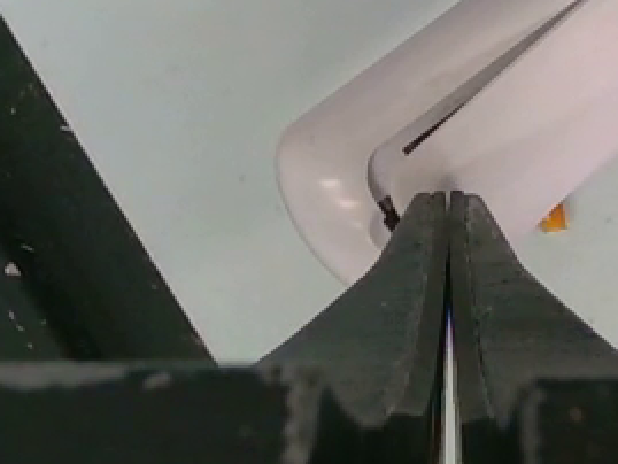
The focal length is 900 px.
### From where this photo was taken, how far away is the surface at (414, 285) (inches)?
4.0

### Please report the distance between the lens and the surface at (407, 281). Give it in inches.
4.1

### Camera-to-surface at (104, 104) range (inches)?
14.2

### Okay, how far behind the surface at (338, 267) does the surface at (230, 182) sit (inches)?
7.8

